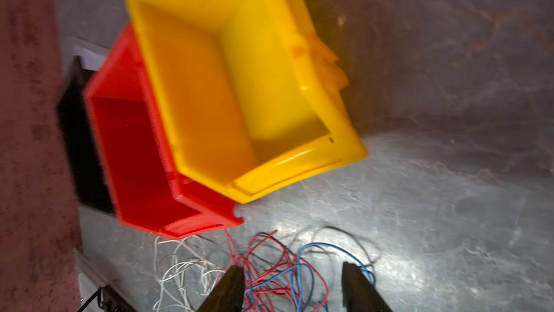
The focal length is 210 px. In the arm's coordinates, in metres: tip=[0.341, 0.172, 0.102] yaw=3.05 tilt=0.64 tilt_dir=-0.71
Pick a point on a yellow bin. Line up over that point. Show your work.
Yellow bin: pixel (248, 79)
Where the gripper would land: (348, 213)
Gap right in the image: about -0.102 m
Gap up in the image: about 0.112 m
Image right, in the arm's axes = (cos(yaw), sin(yaw)) = (cos(3.05), sin(3.05)) = (-0.996, 0.091)
Image up, in the arm's axes = (-sin(yaw), cos(yaw)) = (-0.091, -0.996)
Move = gap right * image right + gap up * image up = -0.102 * (-0.996, 0.091) + 0.112 * (-0.091, -0.996) = (0.091, -0.121) m
New position = tip + move = (0.341, 0.172) + (0.091, -0.121) = (0.432, 0.051) m
Distance to move = sqrt(0.091^2 + (-0.121)^2) = 0.151 m
Already lined up (within 0.02 m)? 0.151 >= 0.02, so no
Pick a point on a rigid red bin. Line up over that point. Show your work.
Rigid red bin: pixel (164, 204)
Where the gripper would land: (348, 213)
Gap right in the image: about -0.210 m
Gap up in the image: about -0.018 m (measured parallel to the ground, though from here the point appears above the landing spot)
Image right, in the arm's axes = (cos(yaw), sin(yaw)) = (cos(3.05), sin(3.05)) = (-0.996, 0.091)
Image up, in the arm's axes = (-sin(yaw), cos(yaw)) = (-0.091, -0.996)
Move = gap right * image right + gap up * image up = -0.210 * (-0.996, 0.091) + (-0.018) * (-0.091, -0.996) = (0.211, -0.001) m
New position = tip + move = (0.341, 0.172) + (0.211, -0.001) = (0.552, 0.171) m
Distance to move = sqrt(0.211^2 + (-0.001)^2) = 0.211 m
Already lined up (within 0.02 m)? 0.211 >= 0.02, so no
